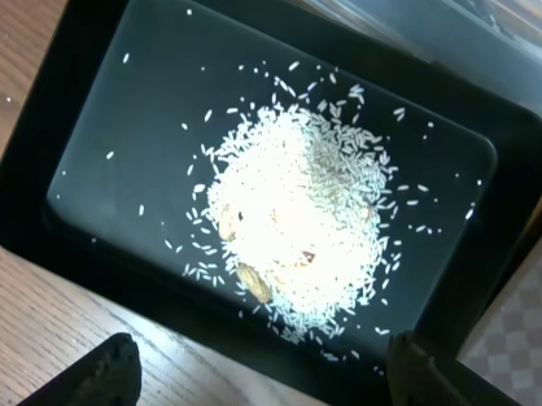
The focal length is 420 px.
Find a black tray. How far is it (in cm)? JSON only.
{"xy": [195, 23], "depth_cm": 25.9}
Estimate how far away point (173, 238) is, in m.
0.267
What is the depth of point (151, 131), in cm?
26.4
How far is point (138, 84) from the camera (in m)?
0.263
